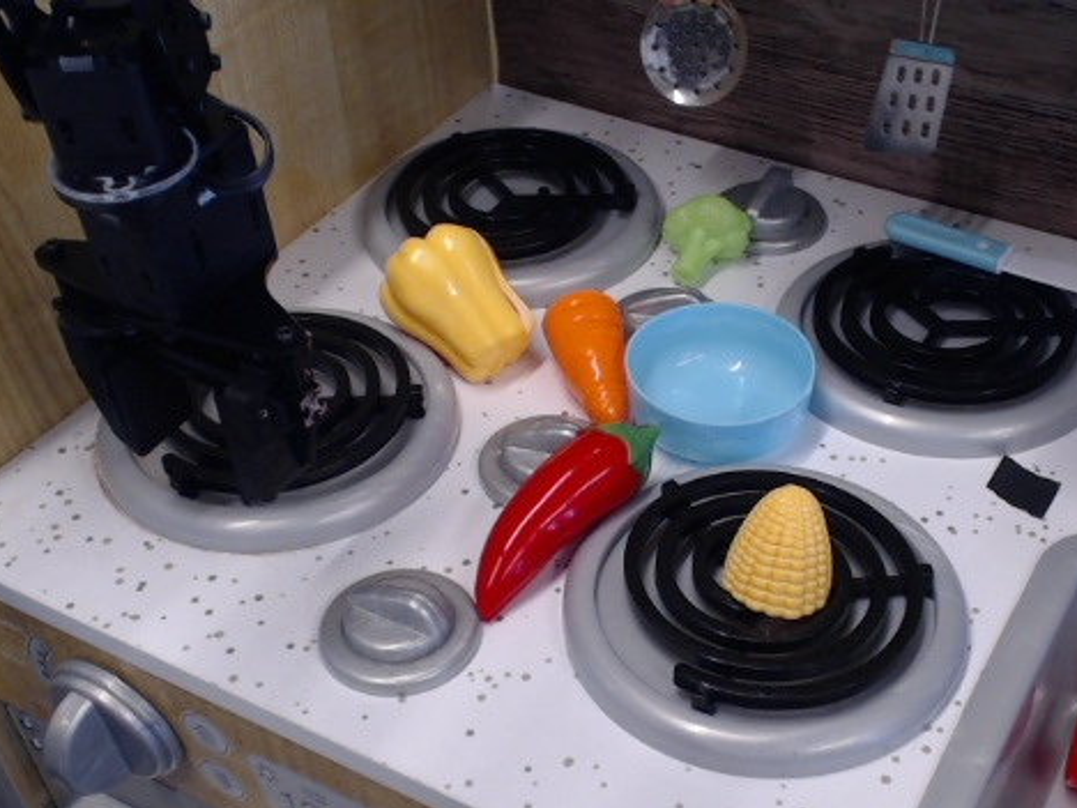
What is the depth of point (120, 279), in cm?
40.0
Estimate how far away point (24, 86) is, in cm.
36.3
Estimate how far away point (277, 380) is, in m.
0.409
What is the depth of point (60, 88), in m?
0.355
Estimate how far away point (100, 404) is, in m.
0.447
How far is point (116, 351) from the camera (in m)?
0.437
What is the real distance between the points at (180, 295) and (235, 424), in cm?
4.0
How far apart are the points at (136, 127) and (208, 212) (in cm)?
3.7
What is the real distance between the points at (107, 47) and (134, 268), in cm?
6.3
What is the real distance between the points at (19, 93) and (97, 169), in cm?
2.6
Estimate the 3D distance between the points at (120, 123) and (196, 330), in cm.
6.1
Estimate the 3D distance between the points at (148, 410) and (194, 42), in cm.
13.0
